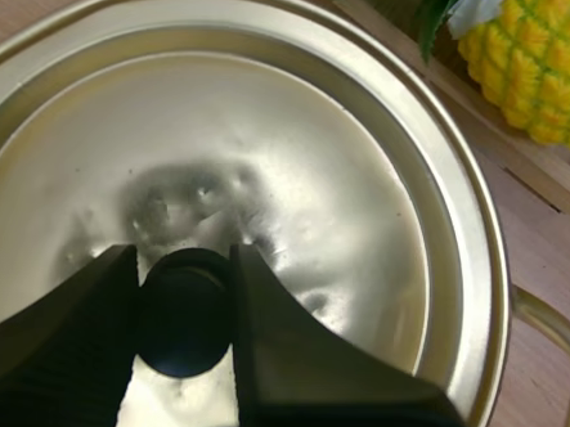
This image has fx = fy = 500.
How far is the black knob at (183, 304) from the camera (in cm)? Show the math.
True size ≈ 3.1 cm
Endpoints: (183, 250), (183, 378)
Size in pixels = 378 − 250 = 128 px
Depth = focal length × true size ÷ size in pixels = 500 × 3.1 ÷ 128 = 12.1 cm
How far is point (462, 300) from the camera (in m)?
0.137
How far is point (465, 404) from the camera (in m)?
0.132
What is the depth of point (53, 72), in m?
0.136
